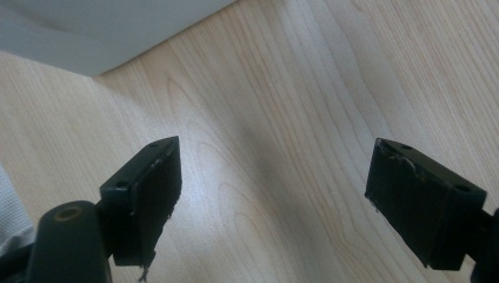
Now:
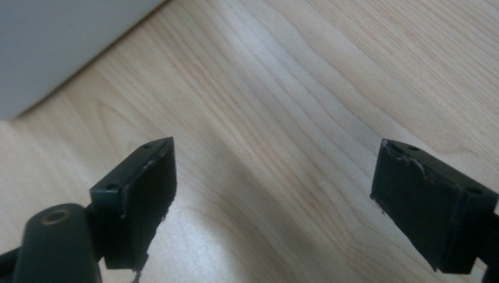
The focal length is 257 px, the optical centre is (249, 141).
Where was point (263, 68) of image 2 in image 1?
[315, 85]
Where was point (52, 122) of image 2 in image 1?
[126, 84]
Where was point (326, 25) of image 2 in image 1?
[383, 59]
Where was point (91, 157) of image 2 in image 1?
[156, 123]
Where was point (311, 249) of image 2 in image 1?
[311, 237]
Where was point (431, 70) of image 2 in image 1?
[456, 125]
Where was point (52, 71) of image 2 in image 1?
[138, 45]
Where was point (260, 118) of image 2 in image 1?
[301, 128]
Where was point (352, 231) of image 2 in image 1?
[345, 233]
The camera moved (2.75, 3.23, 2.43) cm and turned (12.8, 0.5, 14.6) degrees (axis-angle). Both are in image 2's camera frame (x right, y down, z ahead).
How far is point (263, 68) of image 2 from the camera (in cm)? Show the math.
Same point in image 1: (315, 85)
Lens distortion: small
Corrected for the turn = (315, 85) rotated by (-12.8, -0.5, -14.6) degrees = (302, 129)
Disparity in y = 129 − 68 = 61 px
Pixels from centre = 129 − 141 = -12 px
Depth = (focal length × move down − pixels from centre × move ahead) ÷ disparity = (257 × 3.23 − (-12) × 2.43) ÷ 61 = (830.11 − (-29.16)) ÷ 61 = 859.27 ÷ 61 = 14.1 cm
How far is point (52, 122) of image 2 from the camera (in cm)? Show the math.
Same point in image 1: (126, 84)
Lens distortion: small
Corrected for the turn = (126, 84) rotated by (-12.8, -0.5, -14.6) degrees = (121, 174)
Disparity in x = 121 − 52 = 69 px
Pixels from centre = 121 − 249 = -128 px
Depth = (focal length × move right − pixels from centre × move ahead) ÷ disparity = (257 × 2.75 − (-128) × 2.43) ÷ 69 = (706.75 − (-311.04)) ÷ 69 = 1017.79 ÷ 69 = 14.8 cm
